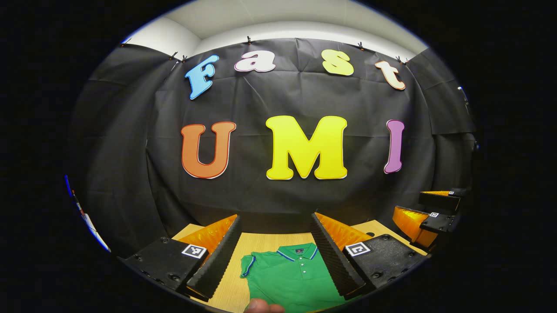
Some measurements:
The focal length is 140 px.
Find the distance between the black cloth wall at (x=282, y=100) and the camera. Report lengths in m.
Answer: 0.564
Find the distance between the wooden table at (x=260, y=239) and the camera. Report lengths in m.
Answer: 0.531
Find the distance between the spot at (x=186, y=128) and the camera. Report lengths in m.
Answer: 0.572
